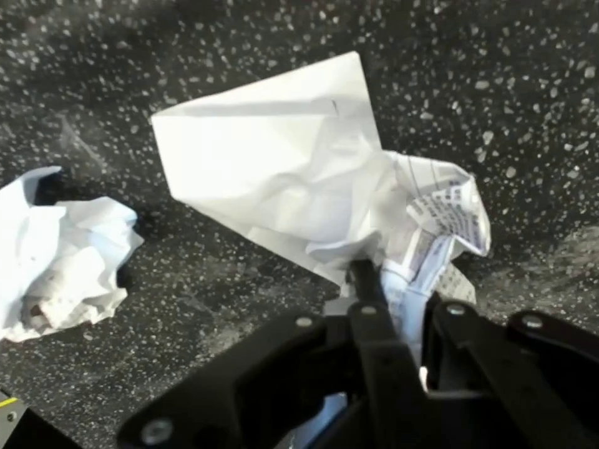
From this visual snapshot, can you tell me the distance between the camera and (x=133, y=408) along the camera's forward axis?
0.892ft

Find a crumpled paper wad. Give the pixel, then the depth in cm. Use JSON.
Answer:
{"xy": [27, 261], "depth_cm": 15.9}

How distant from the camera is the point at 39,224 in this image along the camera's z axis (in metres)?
0.16

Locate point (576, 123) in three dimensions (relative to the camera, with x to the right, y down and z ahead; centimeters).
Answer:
(9.0, -3.3, 14.8)

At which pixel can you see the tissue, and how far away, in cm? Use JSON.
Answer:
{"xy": [332, 194], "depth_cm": 15.6}

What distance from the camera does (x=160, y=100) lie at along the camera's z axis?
0.517ft

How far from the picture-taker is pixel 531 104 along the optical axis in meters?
0.15

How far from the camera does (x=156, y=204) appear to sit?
184mm

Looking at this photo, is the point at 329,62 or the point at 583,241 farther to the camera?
the point at 583,241

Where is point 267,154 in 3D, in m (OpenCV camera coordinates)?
(-0.011, -0.023, 0.154)

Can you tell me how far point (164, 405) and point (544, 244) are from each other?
0.15 meters

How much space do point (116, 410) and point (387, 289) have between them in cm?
21.0

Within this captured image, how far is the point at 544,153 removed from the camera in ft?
0.51

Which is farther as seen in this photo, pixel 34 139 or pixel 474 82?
pixel 34 139

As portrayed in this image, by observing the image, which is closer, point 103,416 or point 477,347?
point 477,347

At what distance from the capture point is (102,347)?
0.794ft

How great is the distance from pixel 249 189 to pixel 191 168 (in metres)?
0.02

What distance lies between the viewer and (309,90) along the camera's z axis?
147 mm

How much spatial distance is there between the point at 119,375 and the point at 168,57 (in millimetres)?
183
